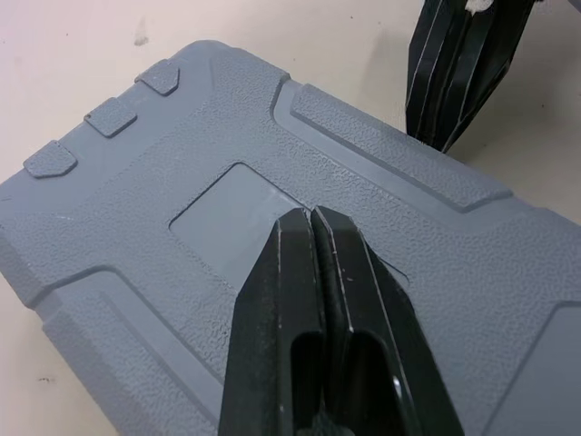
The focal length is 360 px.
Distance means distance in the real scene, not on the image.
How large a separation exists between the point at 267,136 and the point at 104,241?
0.061 metres

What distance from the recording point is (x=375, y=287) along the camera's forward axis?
0.211 ft

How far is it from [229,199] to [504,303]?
0.262ft

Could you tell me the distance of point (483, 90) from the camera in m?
0.124

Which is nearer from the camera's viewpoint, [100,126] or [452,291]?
[452,291]

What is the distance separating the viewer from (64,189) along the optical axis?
114mm

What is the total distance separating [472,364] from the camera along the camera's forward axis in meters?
0.080

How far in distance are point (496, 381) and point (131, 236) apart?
101mm

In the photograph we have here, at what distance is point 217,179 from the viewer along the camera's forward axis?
0.377 feet

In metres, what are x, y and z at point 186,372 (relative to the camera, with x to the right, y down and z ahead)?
(-0.024, 0.036, 0.083)

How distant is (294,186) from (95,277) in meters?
0.063

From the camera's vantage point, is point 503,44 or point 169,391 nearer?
point 169,391

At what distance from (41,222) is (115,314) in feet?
0.136

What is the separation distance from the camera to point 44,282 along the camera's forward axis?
97mm

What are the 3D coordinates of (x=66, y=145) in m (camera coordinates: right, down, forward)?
(-0.079, -0.026, 0.125)

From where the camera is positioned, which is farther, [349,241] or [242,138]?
[242,138]

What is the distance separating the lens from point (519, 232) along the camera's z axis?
0.306ft

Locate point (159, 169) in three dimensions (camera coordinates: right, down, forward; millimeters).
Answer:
(-43, -16, 117)

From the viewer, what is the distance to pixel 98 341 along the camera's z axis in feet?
0.292

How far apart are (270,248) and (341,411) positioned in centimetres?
3.2

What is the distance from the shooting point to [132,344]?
0.289 ft
